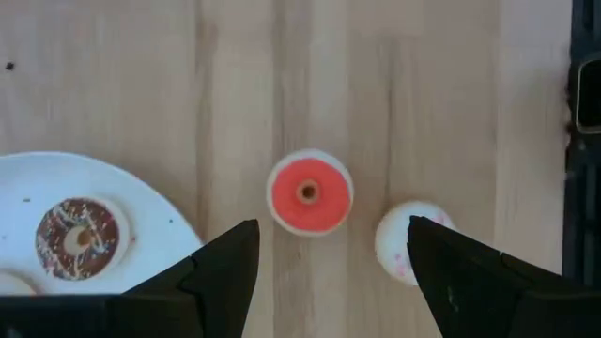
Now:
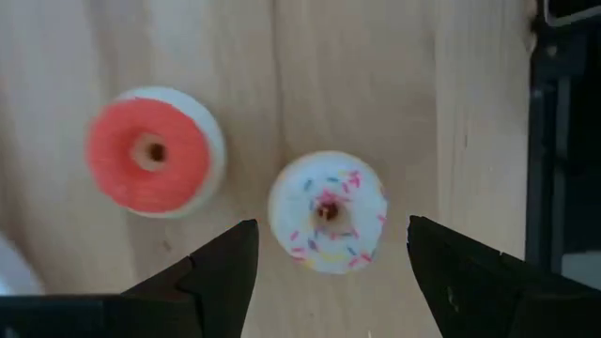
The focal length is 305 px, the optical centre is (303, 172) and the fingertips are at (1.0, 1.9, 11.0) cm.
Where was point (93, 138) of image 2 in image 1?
[277, 180]
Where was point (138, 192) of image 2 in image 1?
[302, 216]
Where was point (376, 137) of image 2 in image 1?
[451, 193]
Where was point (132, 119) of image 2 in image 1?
[303, 170]
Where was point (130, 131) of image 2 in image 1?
[301, 178]
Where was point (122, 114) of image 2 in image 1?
[297, 167]
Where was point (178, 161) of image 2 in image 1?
[331, 197]
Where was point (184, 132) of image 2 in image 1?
[335, 180]
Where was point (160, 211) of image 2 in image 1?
[313, 230]
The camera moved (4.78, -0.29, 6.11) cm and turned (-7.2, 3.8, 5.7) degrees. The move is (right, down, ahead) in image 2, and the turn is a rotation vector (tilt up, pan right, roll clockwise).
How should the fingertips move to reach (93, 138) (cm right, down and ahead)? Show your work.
In image 1: (277, 180)
Lens distortion: small
Corrected for the turn = (277, 180) rotated by (7.2, -3.8, -5.7) degrees = (255, 145)
Disparity in x = 255 - 93 = 162 px
Pixels from centre = 255 - 303 = -48 px
Depth = (focal length * move right - pixels from centre * move ahead) / disparity = (305 * 4.78 - (-48) * 6.11) / 162 = (1457.9 - (-293.28)) / 162 = 1751.18 / 162 = 10.8 cm
Right of the camera = (x - centre x) * depth / focal length = (93 - 303) * 10.8 / 305 = -7.4 cm
Down from the camera = (y - centre y) * depth / focal length = (138 - 172) * 10.8 / 305 = -1.2 cm
From the fingertips = (right, down, depth) - fingertips = (-7.4, -1.2, 10.8) - (1.0, 1.9, 11.0) = (-8.4, -3.1, -0.2) cm
Between the fingers? no
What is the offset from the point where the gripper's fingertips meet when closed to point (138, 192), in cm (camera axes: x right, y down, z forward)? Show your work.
In image 1: (302, 216)
Lens distortion: small
Corrected for the turn = (302, 216) rotated by (7.2, -3.8, -5.7) degrees = (284, 178)
Disparity in x = 284 - 138 = 146 px
Pixels from centre = 284 - 303 = -19 px
Depth = (focal length * move right - pixels from centre * move ahead) / disparity = (305 * 4.78 - (-19) * 6.11) / 146 = (1457.9 - (-116.09)) / 146 = 1573.99 / 146 = 10.8 cm
Right of the camera = (x - centre x) * depth / focal length = (138 - 303) * 10.8 / 305 = -5.8 cm
Down from the camera = (y - centre y) * depth / focal length = (192 - 172) * 10.8 / 305 = 0.7 cm
From the fingertips = (right, down, depth) - fingertips = (-5.8, 0.7, 10.8) - (1.0, 1.9, 11.0) = (-6.8, -1.2, -0.2) cm
Between the fingers? no
